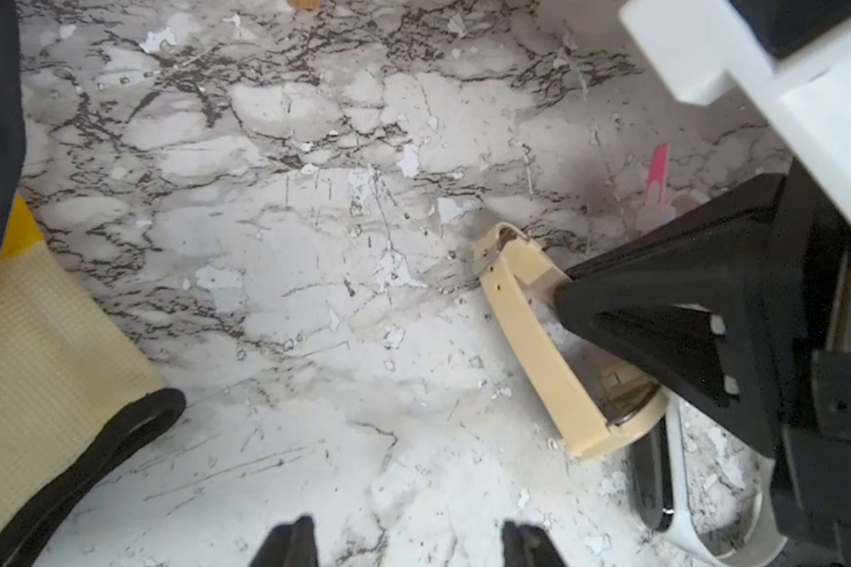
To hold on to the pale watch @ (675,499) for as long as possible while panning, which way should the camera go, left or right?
Right

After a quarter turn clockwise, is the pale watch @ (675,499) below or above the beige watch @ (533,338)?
Below

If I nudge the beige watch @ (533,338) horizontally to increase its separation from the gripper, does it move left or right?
Right

